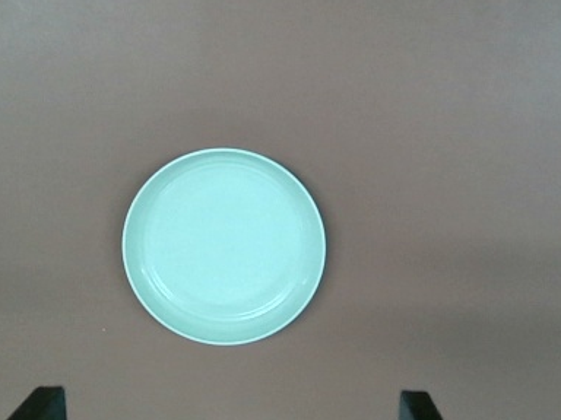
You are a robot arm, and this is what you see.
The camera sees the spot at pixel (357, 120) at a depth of 55 cm.
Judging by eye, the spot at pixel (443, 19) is 54 cm from the camera.
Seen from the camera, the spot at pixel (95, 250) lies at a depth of 58 cm.
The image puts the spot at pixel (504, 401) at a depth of 61 cm.
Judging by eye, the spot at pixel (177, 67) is 55 cm from the camera.
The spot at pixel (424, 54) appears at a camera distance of 54 cm.
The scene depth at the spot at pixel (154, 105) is 55 cm.
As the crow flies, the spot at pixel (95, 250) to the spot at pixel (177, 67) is 20 cm.
